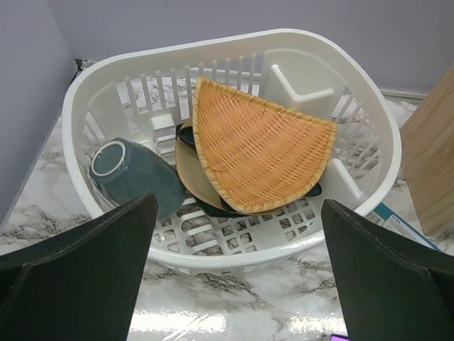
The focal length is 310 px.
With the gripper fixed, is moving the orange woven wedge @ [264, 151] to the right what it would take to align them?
nope
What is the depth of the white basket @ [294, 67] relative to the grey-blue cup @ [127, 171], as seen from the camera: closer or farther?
farther
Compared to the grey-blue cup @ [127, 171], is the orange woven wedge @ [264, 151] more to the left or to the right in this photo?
right
